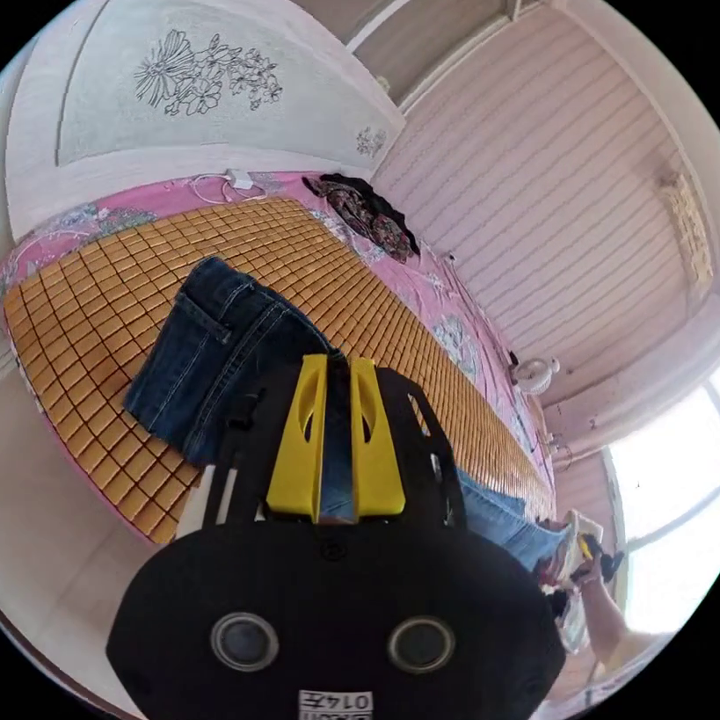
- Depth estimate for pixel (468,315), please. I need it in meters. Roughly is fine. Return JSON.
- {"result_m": 1.49}
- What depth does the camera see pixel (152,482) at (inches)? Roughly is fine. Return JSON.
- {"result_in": 9}
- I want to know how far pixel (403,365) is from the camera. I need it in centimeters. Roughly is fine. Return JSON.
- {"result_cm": 70}
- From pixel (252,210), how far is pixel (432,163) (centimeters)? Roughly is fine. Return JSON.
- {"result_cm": 164}
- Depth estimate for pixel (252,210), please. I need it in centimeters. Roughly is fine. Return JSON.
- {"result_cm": 59}
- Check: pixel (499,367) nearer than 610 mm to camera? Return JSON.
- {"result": false}
